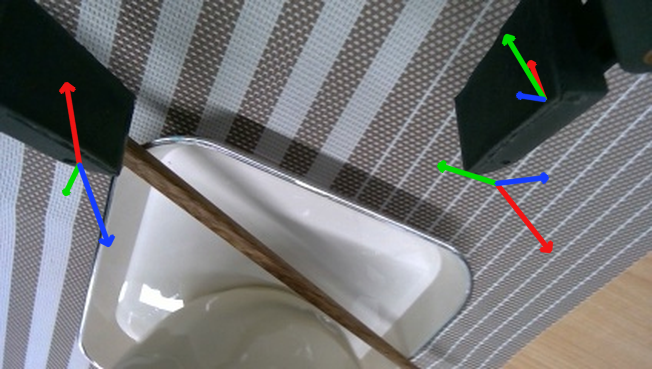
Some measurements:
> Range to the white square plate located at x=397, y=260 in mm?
The depth is 157 mm.
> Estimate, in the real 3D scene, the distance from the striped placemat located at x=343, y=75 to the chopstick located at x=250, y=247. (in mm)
68 mm
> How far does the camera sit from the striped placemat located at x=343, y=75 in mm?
Its depth is about 117 mm.
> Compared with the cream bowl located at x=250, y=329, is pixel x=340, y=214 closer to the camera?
no
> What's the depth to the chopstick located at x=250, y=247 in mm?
Approximately 116 mm.
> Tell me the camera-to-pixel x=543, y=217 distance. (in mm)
Its depth is about 148 mm.
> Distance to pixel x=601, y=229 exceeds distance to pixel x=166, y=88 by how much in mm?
My estimate is 33 mm.
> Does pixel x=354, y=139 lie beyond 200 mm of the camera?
no
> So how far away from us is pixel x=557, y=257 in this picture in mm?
Depth: 160 mm.
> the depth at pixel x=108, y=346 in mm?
Pixel x=108, y=346 sits about 173 mm away.
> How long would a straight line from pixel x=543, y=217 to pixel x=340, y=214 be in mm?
Somewhere around 91 mm.
